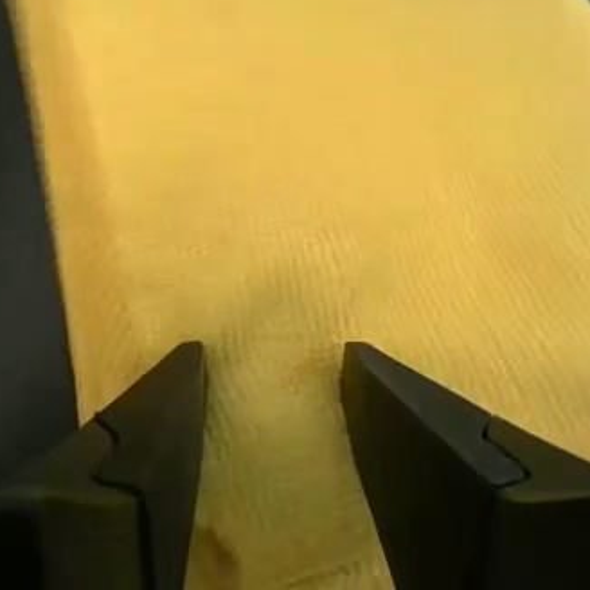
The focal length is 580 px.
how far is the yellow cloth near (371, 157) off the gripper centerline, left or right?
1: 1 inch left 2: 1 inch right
2
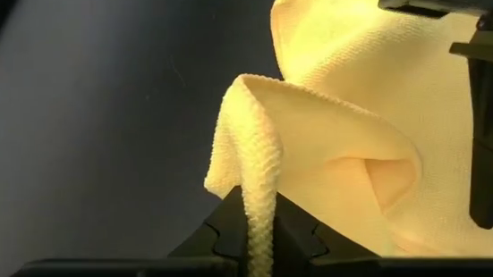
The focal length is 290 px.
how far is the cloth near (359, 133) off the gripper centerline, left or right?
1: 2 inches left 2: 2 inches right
2
